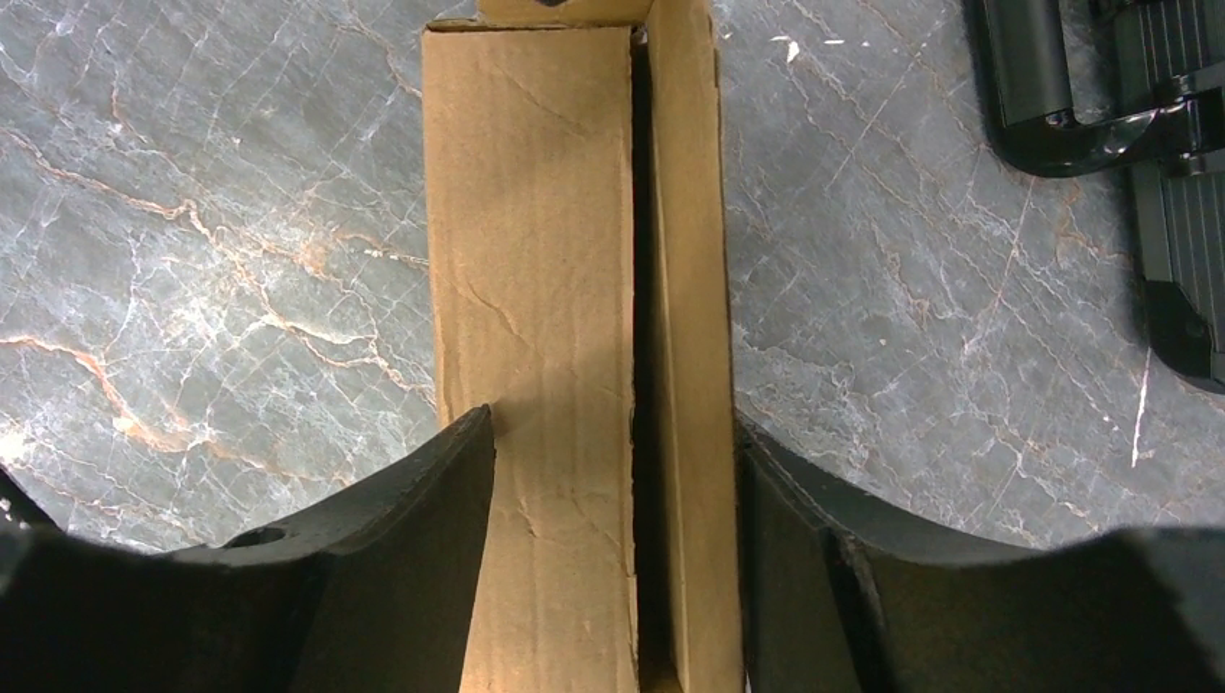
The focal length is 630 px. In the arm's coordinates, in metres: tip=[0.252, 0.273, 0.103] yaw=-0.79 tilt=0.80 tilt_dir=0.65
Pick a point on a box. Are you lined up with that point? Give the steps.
Box: pixel (575, 176)
Where the gripper would land if lowered straight down: (601, 416)
Error right in the image: about -0.007 m
Error up in the image: about 0.057 m
Image right, in the arm's axes = (cos(yaw), sin(yaw)) = (cos(-0.79), sin(-0.79)) = (0.704, -0.710)
Image up, in the arm's axes = (-sin(yaw), cos(yaw)) = (0.710, 0.704)
Move = error right * image right + error up * image up = -0.007 * (0.704, -0.710) + 0.057 * (0.710, 0.704) = (0.036, 0.045) m
New position = tip + move = (0.252, 0.273) + (0.036, 0.045) = (0.288, 0.318) m
Length of the move = sqrt(0.036^2 + 0.045^2) = 0.058 m
Lined up (within 0.02 m)? 0.058 >= 0.02, so no
